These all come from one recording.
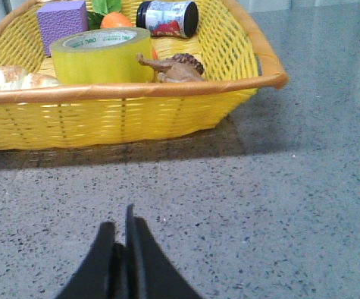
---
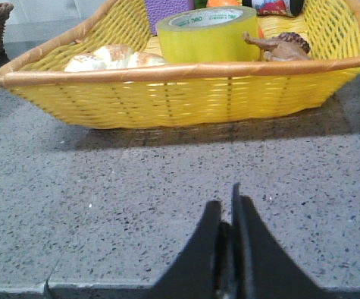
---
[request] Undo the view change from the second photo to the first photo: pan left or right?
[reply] left
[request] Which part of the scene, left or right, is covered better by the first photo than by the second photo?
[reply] right
